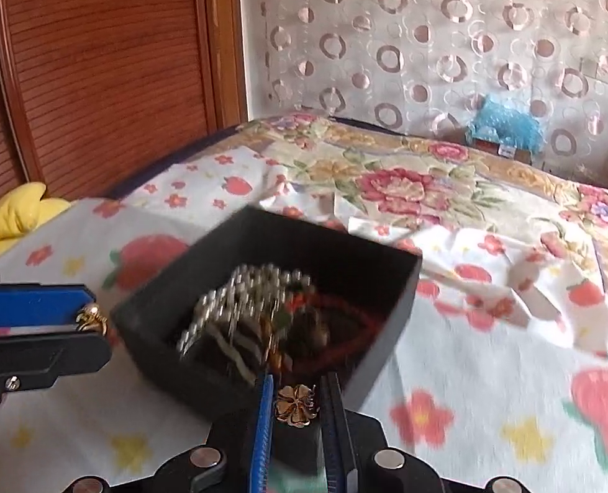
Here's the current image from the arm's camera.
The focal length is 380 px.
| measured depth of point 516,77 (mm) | 1542 |
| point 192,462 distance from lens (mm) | 69 |
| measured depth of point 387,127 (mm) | 1985 |
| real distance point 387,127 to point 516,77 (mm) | 760 |
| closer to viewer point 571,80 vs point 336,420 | point 336,420 |
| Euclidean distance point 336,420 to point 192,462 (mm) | 38 |
